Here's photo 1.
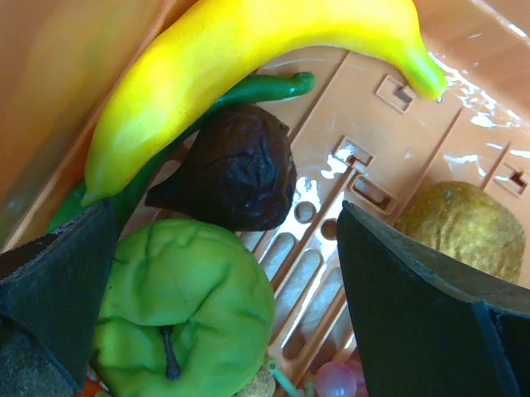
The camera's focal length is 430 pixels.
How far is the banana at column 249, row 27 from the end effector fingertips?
7.4 cm
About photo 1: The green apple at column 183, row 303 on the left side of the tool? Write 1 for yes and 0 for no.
1
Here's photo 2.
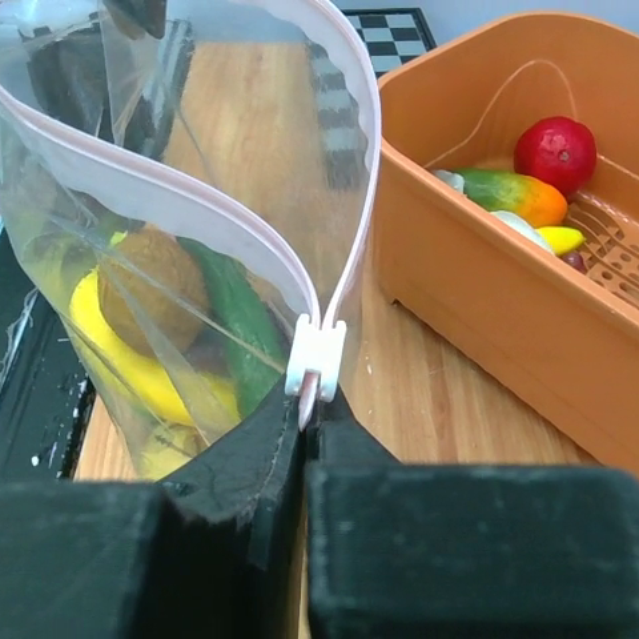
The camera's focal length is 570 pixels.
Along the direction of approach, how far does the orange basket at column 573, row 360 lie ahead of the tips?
12.0 cm
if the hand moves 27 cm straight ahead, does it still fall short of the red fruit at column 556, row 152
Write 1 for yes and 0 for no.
1
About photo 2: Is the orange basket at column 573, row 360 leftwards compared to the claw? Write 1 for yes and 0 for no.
0
